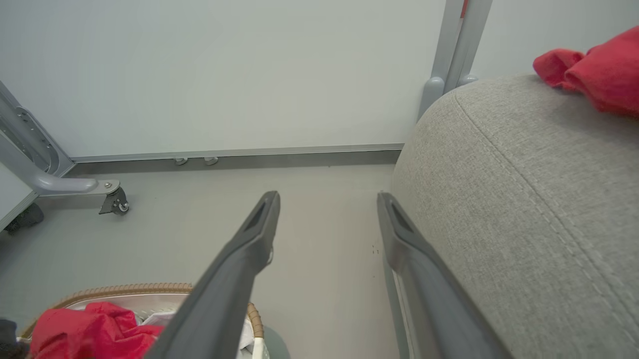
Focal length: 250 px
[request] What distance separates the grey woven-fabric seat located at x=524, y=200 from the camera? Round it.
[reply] 0.14 metres
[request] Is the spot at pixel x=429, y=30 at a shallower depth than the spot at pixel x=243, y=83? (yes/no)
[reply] Yes
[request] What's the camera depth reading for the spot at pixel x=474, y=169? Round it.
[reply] 0.18 metres
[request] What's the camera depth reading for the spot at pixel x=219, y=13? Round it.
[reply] 0.42 metres
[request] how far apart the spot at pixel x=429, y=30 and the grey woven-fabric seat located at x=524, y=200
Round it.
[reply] 0.41 metres
